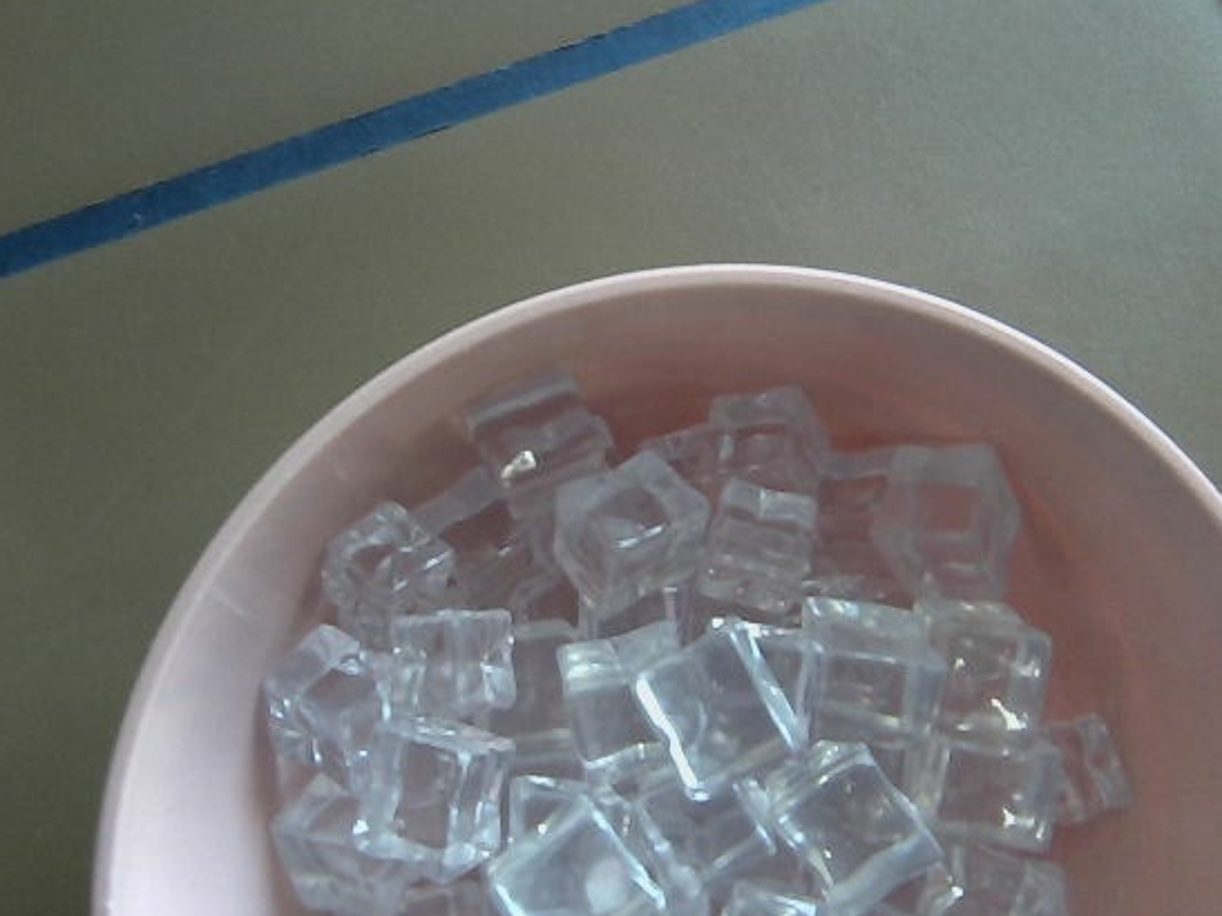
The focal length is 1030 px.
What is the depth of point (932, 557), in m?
0.21
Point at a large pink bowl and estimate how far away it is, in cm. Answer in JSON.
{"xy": [1140, 568], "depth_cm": 18.9}
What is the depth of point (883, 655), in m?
0.20
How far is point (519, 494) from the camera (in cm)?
20.6
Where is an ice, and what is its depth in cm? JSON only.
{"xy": [628, 521], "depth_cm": 20.6}
